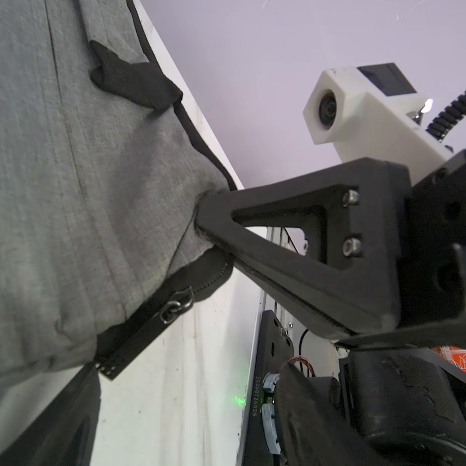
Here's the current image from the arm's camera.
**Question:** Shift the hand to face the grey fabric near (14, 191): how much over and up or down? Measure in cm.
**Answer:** Left 6.0 centimetres and up 6.0 centimetres.

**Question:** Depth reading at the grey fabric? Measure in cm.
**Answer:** 8.6 centimetres.

